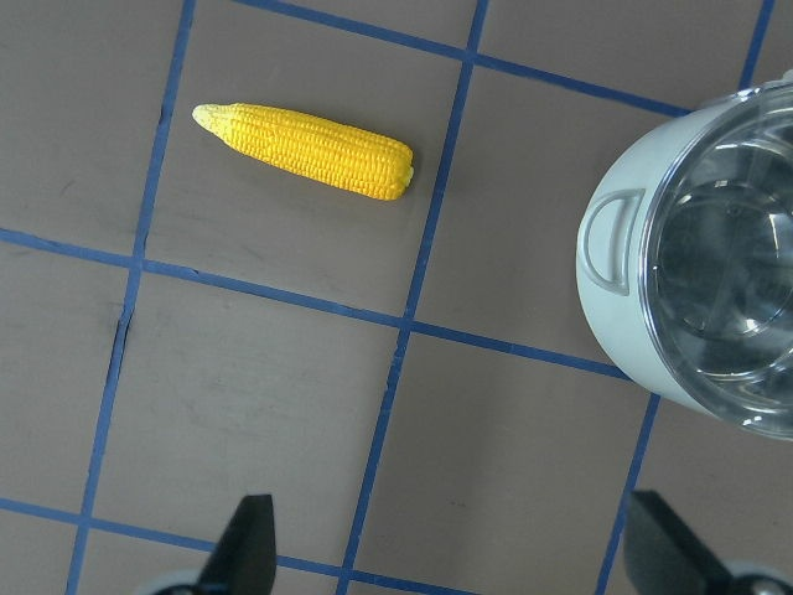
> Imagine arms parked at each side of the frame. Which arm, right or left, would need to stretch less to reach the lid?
right
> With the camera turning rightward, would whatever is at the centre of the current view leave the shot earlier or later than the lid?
earlier
